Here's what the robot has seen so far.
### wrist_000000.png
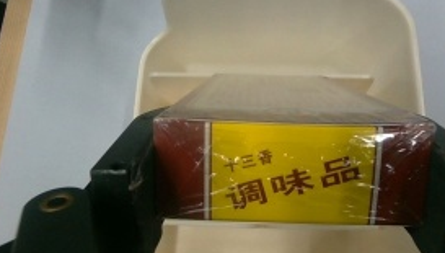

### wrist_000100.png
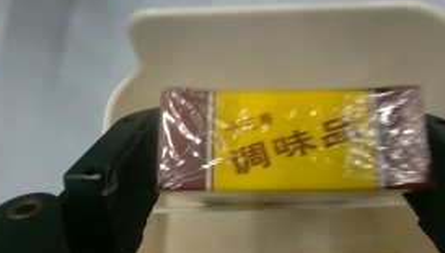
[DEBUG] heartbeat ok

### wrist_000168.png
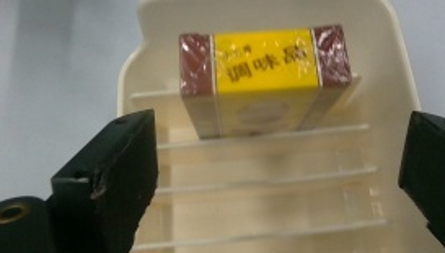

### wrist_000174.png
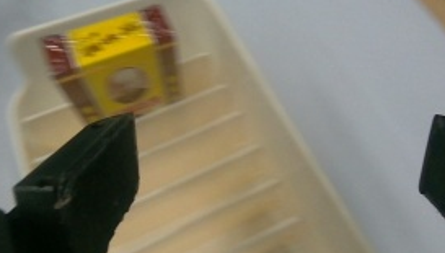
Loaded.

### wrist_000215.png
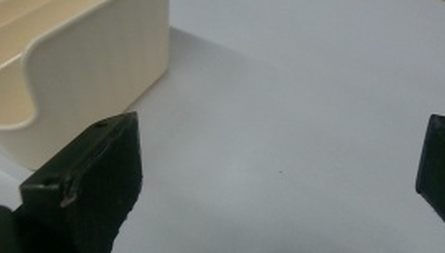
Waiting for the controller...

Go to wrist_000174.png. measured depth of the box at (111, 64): 7 inches
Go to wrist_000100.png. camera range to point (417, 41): 5 inches
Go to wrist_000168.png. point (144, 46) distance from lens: 8 inches
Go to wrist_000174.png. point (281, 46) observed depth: 13 inches
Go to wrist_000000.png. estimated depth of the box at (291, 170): 3 inches
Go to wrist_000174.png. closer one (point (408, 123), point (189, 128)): point (189, 128)
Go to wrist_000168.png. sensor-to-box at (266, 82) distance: 5 inches
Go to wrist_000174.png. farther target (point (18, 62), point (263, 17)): point (263, 17)
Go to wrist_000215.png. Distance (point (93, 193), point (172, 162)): 6 inches
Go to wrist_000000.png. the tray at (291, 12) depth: 7 inches
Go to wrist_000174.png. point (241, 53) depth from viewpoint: 8 inches
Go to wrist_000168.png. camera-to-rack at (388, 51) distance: 6 inches
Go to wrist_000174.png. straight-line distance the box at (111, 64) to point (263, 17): 9 inches
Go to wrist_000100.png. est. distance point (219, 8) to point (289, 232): 5 inches
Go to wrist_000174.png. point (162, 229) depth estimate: 10 inches
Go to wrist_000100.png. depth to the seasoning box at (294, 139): 3 inches
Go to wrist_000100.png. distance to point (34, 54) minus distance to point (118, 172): 6 inches
